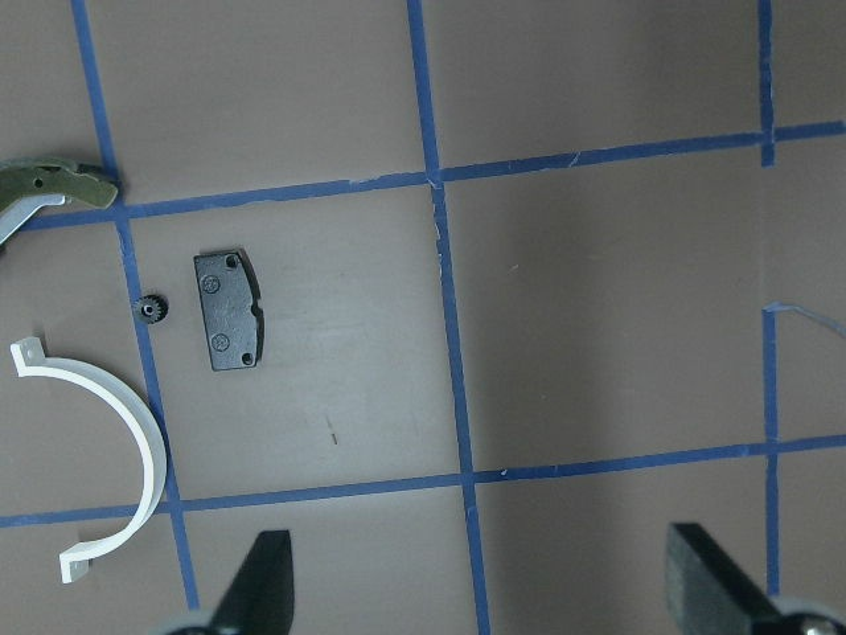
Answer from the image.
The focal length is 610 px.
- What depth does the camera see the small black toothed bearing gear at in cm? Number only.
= 46.5
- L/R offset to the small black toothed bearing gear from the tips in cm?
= left: 22.4
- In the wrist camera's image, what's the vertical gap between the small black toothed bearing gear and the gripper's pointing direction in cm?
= up: 3.2
